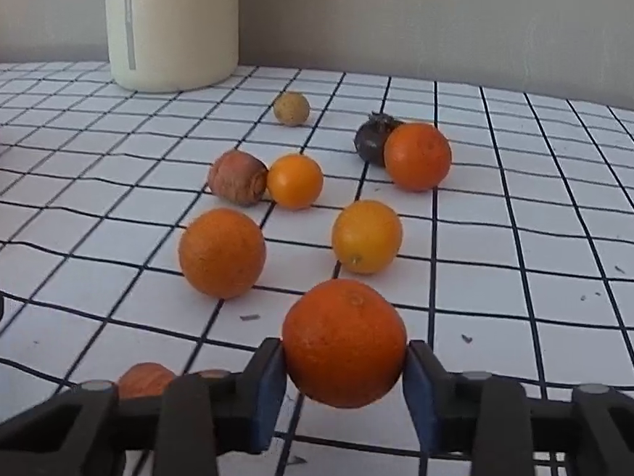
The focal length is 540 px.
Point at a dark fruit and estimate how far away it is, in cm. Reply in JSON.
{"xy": [376, 129], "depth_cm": 36.7}
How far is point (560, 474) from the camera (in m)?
0.160
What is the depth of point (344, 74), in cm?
56.0
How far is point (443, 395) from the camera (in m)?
0.099
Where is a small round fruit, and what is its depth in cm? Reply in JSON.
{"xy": [344, 339], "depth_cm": 13.2}
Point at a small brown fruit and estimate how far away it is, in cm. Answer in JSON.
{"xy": [235, 178], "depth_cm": 30.7}
